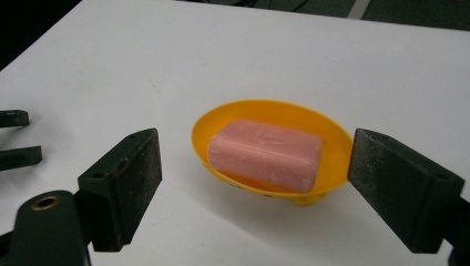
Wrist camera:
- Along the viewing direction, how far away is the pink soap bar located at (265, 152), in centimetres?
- Estimated at 15.9 cm.
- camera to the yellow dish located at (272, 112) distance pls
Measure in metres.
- I'd estimate 0.204 m.
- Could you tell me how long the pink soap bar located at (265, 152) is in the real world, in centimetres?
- It's about 7.5 cm long.
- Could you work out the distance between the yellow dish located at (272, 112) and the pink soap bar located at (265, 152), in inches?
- About 2.2 in apart.
